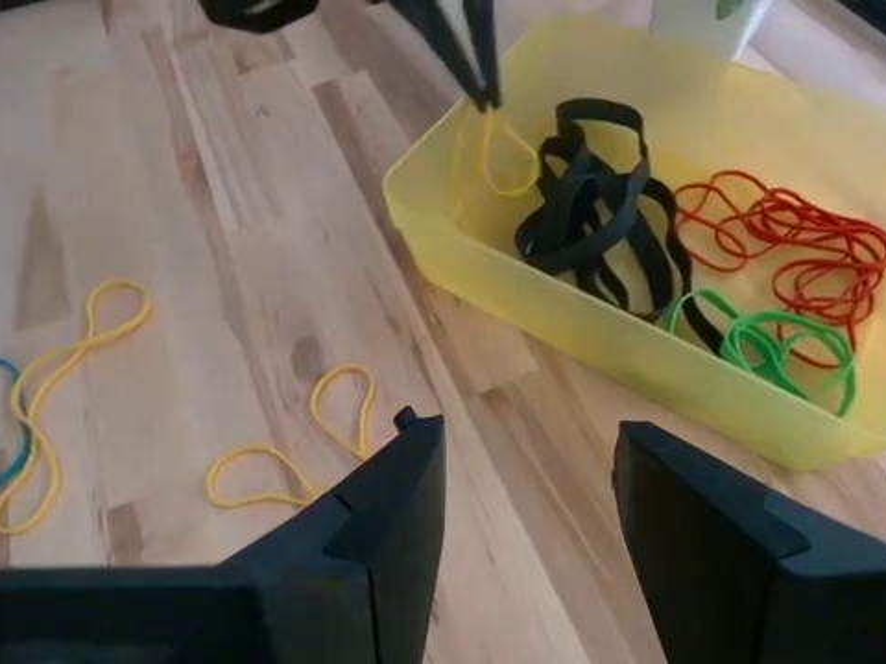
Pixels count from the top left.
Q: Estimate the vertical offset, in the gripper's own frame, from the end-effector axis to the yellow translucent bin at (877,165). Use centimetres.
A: 2.5 centimetres up.
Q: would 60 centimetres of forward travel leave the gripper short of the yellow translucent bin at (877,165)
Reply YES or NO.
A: NO
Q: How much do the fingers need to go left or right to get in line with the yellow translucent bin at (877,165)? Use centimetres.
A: 22.4 centimetres right.
